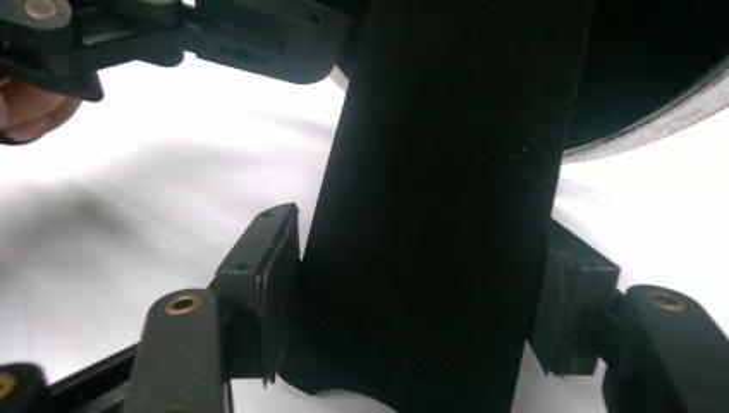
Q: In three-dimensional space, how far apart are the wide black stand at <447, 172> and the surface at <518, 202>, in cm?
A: roughly 1.6 cm
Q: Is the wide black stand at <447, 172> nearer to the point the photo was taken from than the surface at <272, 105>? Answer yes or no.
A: yes
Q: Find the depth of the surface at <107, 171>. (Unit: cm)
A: roughly 20.2 cm
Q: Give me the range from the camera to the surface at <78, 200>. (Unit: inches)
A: roughly 7.5 in
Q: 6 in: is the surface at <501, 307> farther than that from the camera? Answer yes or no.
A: no
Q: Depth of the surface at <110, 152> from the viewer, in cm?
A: roughly 21.3 cm
